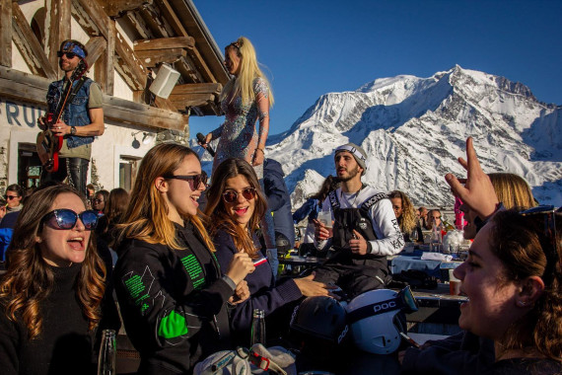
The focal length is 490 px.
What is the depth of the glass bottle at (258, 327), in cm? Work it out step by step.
Edge pixels: (258, 309), (258, 344)
Physical size ≈ 16.0 cm
Size in the image = 344 - 309 = 35 px
Distance = focal length × physical size / size in the image = 490 × 16.0 / 35 = 224.0 cm
